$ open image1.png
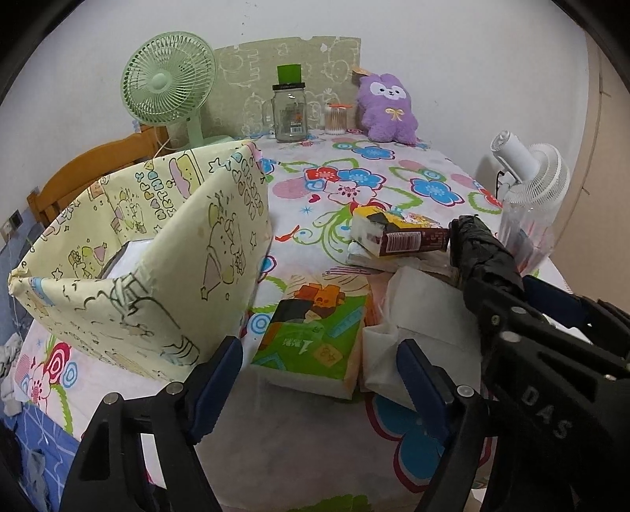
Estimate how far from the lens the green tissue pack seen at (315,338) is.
About 12.3 centimeters.
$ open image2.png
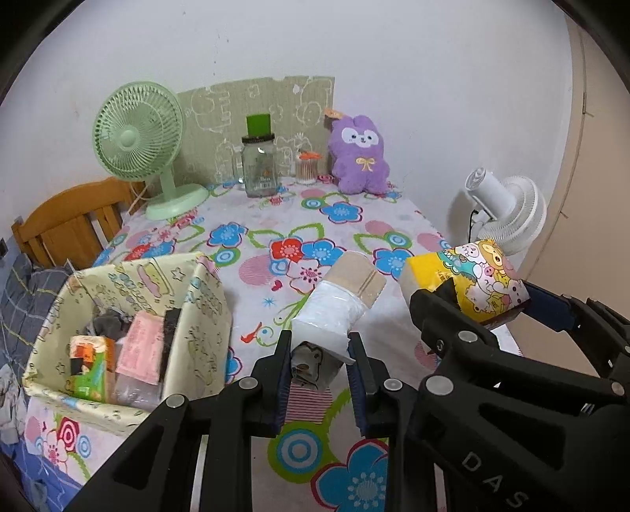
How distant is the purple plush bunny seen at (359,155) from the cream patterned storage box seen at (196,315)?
I get 49.0 centimeters.
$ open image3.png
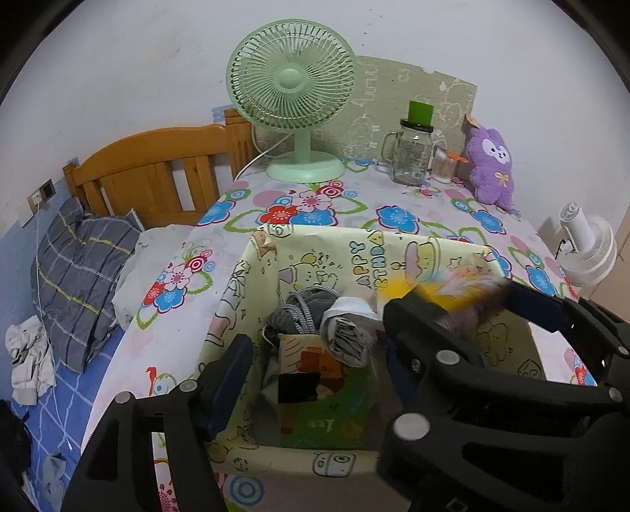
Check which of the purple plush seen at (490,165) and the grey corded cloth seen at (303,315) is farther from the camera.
That's the purple plush.
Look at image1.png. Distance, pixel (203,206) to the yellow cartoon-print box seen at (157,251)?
Around 3.6 centimeters, point to point.
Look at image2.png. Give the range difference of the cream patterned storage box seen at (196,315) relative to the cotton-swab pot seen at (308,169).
Depth difference is -39.2 centimeters.
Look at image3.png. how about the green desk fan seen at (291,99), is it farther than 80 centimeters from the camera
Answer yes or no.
No.
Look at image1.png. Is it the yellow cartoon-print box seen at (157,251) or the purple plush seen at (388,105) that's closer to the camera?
The yellow cartoon-print box is the nearer one.
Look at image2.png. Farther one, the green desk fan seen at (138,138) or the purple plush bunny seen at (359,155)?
The farther one is the purple plush bunny.
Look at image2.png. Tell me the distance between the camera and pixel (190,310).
Somewhere near 15.6 centimeters.
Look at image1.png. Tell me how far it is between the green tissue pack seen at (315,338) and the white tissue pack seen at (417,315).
Somewhere around 6.0 centimeters.
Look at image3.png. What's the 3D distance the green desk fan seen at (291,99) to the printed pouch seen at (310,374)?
Around 38.4 centimeters.
